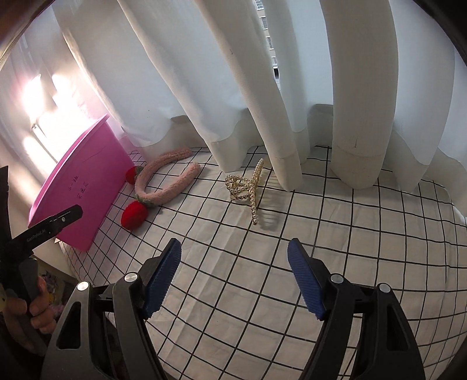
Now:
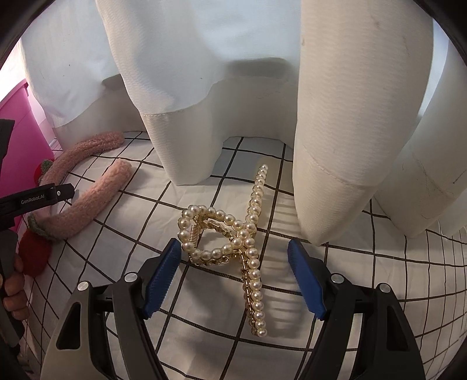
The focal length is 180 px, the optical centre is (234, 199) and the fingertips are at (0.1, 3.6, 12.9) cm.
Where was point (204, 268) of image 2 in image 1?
[236, 203]
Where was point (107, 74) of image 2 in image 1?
[174, 114]
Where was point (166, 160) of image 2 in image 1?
[219, 162]
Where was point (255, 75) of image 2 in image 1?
[253, 116]
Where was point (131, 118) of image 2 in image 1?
[193, 140]
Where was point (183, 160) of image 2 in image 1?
[227, 160]
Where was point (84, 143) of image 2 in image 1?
[165, 155]
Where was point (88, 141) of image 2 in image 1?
[168, 154]
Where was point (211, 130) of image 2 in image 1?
[238, 145]
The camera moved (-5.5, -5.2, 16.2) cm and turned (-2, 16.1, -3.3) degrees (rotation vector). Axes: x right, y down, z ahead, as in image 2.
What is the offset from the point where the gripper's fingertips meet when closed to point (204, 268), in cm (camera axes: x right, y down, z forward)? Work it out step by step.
In image 1: (236, 203)
Lens distortion: small
Without the rotation = (236, 203) rotated by (2, -16.1, 3.3) degrees = (184, 195)
Parallax in y = 195 - 268 = -73 px
Pixels from centre = 195 - 199 = -4 px
Depth = (focal length × move down - pixels from centre × move ahead) / parallax = (180 × (-5.2) - (-4) × 16.2) / (-73) = (-936 - (-64.8)) / (-73) = -871.2 / (-73) = 11.9 cm
Right of the camera ≈ -2.1 cm
Down from the camera ≈ 4.9 cm
Offset = (right, down, depth) - fingertips = (-2.1, 4.9, 11.9) - (0.1, 3.6, 12.9) = (-2.2, 1.3, -1.0) cm
Between the fingers? maybe
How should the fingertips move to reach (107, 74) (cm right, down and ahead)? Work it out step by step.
In image 1: (174, 114)
Lens distortion: too large to triangulate
Estimated depth ≈ 15.0 cm
Right of the camera ≈ -17.0 cm
Down from the camera ≈ -16.7 cm
Offset = (right, down, depth) - fingertips = (-17.0, -16.7, 15.0) - (0.1, 3.6, 12.9) = (-17.1, -20.3, 2.1) cm
Between the fingers? no
